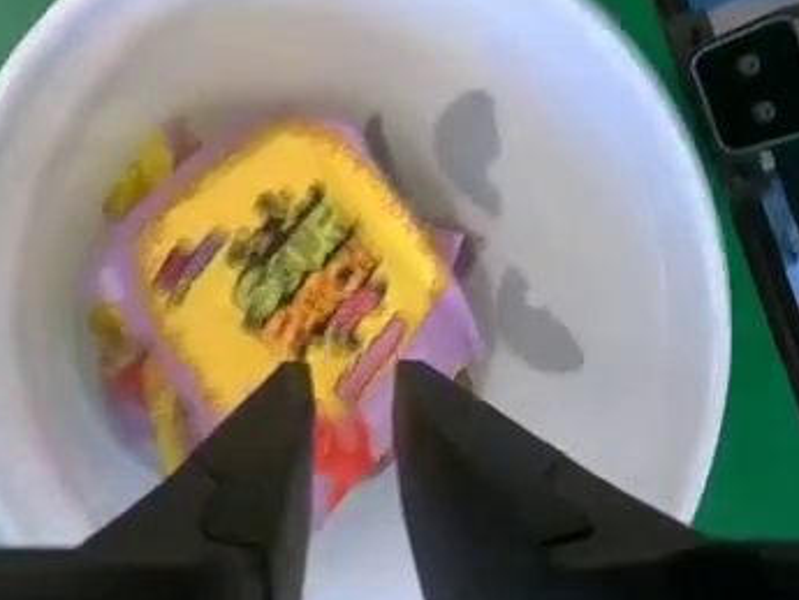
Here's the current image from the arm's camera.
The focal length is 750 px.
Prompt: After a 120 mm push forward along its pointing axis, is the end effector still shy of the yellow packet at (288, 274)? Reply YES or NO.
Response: NO

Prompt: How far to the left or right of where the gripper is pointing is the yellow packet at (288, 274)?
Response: left 0.4 in

